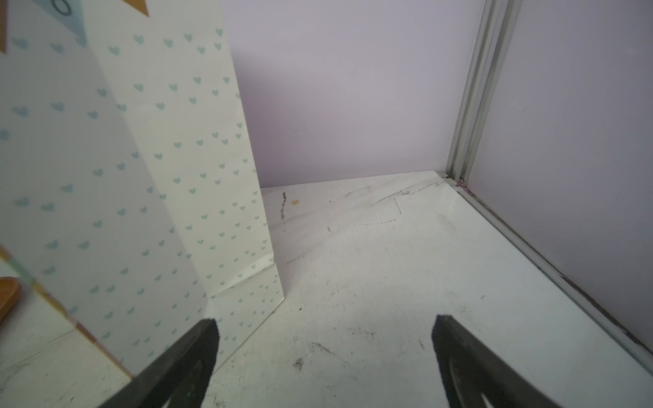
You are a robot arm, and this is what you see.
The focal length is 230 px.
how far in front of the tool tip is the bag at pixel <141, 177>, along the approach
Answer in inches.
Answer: 1.7
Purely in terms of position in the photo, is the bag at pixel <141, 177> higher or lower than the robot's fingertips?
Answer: higher
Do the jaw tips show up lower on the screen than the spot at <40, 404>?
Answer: no
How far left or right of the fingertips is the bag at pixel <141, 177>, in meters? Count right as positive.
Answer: -0.088
